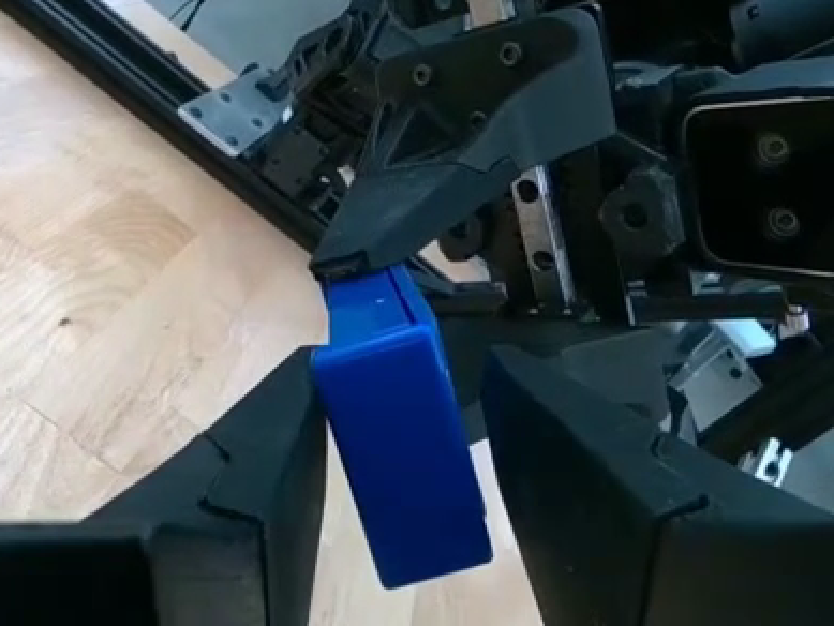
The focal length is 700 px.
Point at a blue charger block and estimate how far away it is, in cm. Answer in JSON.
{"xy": [382, 378], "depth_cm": 8.5}
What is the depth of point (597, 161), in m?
0.173
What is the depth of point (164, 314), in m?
0.343
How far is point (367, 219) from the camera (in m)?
0.136
